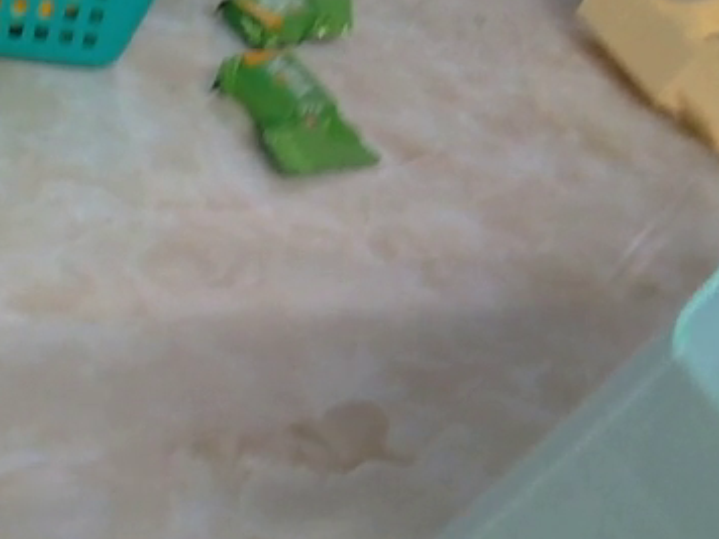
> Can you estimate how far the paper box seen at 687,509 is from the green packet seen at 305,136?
27.6 centimetres.
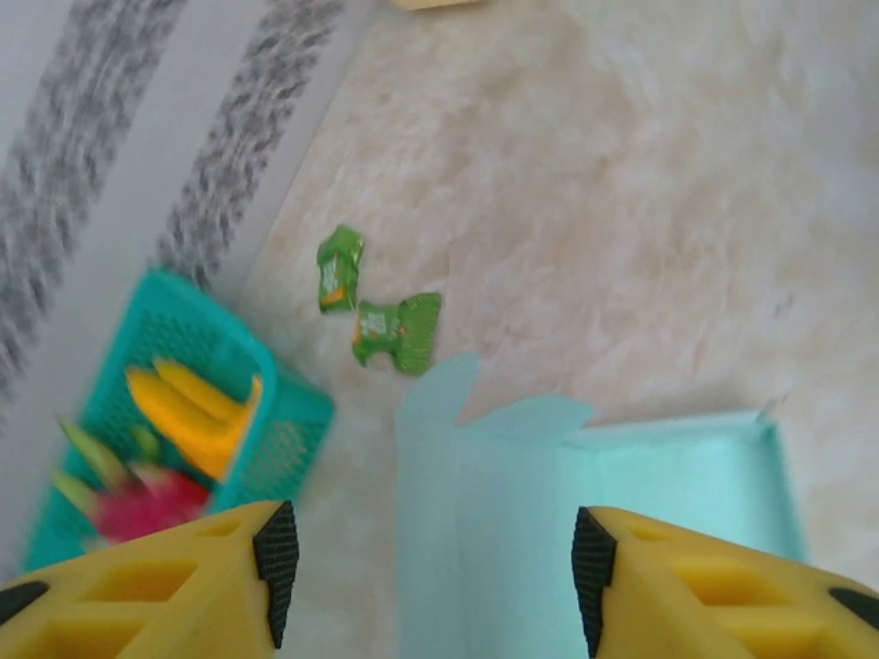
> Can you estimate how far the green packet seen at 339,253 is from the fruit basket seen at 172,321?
20.0 centimetres.
